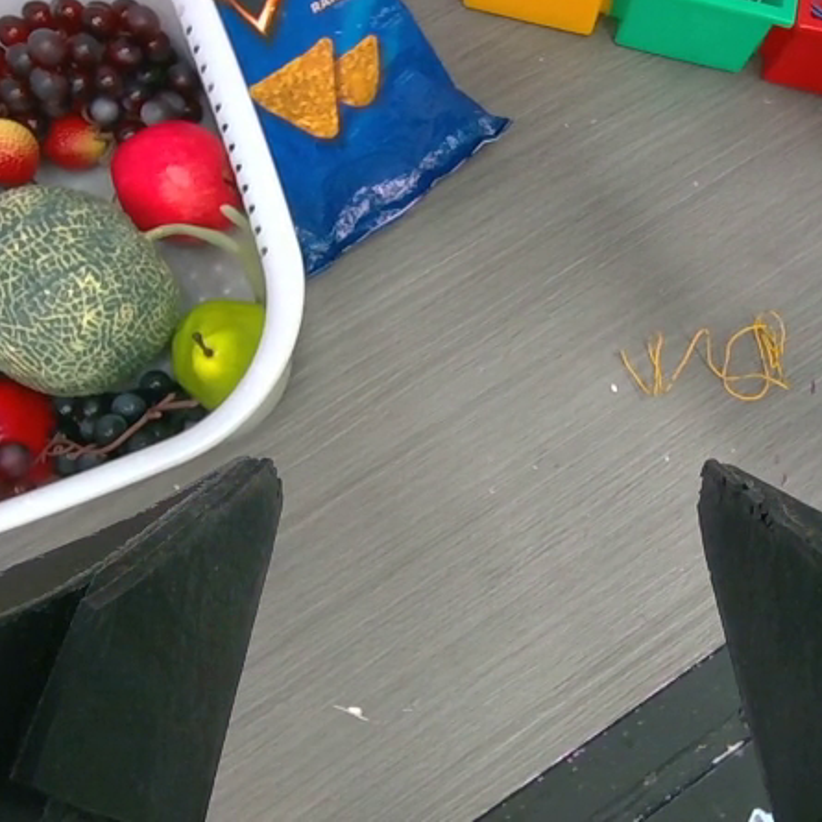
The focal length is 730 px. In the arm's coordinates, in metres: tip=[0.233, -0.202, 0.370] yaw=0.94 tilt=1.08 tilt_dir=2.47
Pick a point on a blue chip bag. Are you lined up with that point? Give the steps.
Blue chip bag: at (368, 120)
Spot straight below the gripper: (447, 513)
Error right in the image ~ -0.061 m
Error up in the image ~ 0.268 m
Image right, in the arm's axes = (cos(yaw), sin(yaw)) = (cos(0.94), sin(0.94)) = (0.590, 0.808)
Image up, in the arm's axes = (-sin(yaw), cos(yaw)) = (-0.808, 0.590)
Move = error right * image right + error up * image up = -0.061 * (0.590, 0.808) + 0.268 * (-0.808, 0.590) = (-0.253, 0.109) m
Goal = tip + move = (0.233, -0.202) + (-0.253, 0.109) = (-0.020, -0.093) m
Distance to move = sqrt((-0.253)**2 + 0.109**2) = 0.275 m
Lined up (within 0.02 m)? 0.275 >= 0.02, so no
